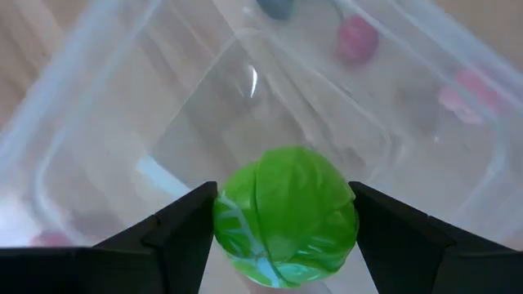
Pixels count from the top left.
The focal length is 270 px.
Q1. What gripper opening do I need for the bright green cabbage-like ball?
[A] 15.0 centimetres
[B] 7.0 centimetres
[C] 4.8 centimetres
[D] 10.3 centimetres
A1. [C]

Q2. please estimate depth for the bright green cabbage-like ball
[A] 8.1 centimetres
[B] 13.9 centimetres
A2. [A]

